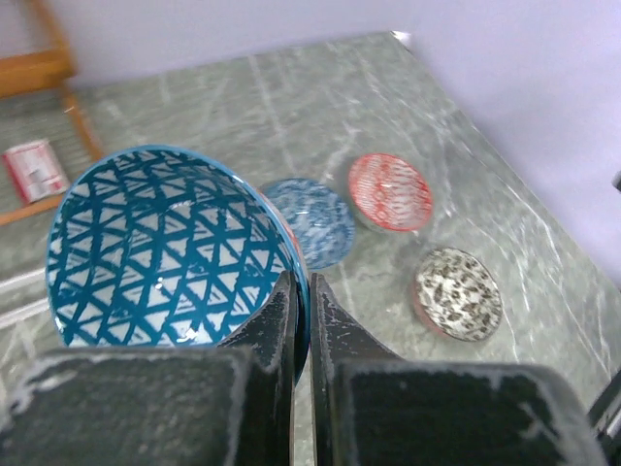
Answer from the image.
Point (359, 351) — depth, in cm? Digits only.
8.1
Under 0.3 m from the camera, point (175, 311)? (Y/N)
Y.
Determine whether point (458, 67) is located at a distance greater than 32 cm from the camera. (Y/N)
Y.
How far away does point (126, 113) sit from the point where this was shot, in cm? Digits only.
49.8
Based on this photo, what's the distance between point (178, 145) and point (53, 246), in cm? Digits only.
36.5
